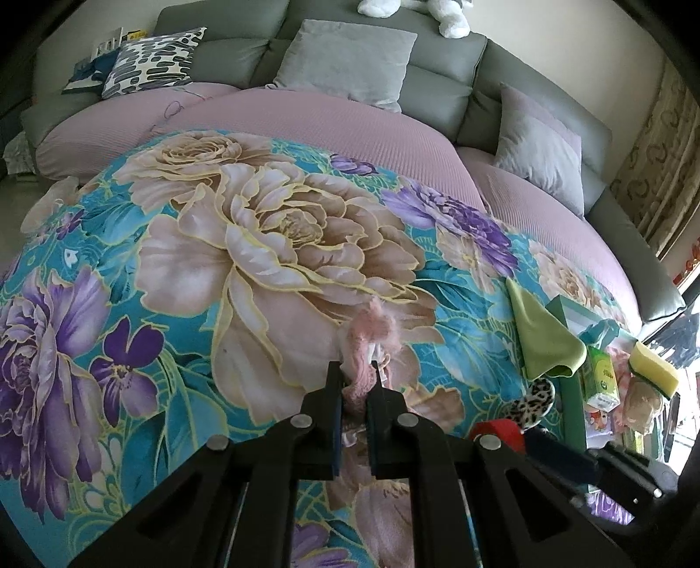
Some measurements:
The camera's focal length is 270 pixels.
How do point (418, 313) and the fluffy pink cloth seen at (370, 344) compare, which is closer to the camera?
The fluffy pink cloth seen at (370, 344), I think.

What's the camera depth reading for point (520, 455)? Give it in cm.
Depth: 5.6 centimeters.

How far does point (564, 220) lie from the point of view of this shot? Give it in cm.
Close to 53.9 centimeters.

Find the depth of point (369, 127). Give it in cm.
Estimated at 48.5 centimeters.

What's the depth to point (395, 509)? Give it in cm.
12.4 centimeters or so.

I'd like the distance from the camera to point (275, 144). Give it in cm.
I'd estimate 33.9 centimeters.

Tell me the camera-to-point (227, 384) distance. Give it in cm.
About 14.8 centimeters.

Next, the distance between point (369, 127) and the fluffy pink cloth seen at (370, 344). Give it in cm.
My estimate is 54.0 centimeters.

